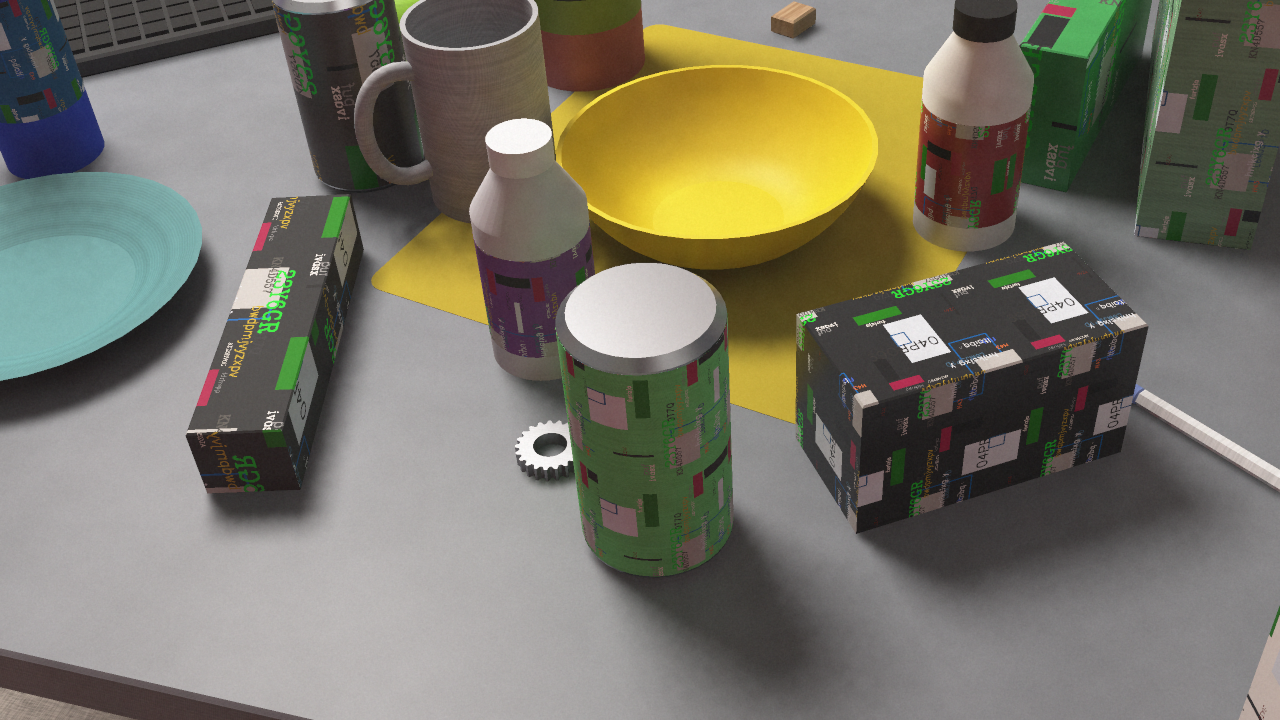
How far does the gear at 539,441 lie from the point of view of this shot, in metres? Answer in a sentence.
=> It's 0.656 meters away.
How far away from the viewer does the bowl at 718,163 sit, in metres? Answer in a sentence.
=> The bowl at 718,163 sits about 0.818 meters away.
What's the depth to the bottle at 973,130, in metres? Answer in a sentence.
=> Its depth is about 0.704 meters.
